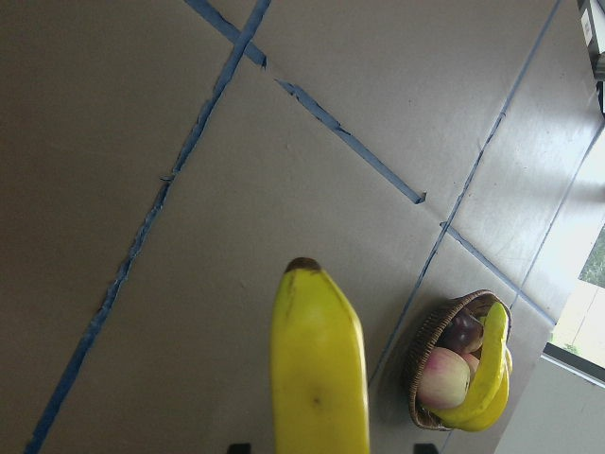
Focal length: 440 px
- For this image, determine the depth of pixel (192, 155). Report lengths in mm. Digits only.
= 313
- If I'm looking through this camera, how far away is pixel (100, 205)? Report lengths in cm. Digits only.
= 28.1
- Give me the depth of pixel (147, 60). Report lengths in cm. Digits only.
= 27.2
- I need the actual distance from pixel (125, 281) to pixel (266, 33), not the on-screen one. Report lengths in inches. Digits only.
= 8.1
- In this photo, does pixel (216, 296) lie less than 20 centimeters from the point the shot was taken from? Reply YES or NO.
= NO
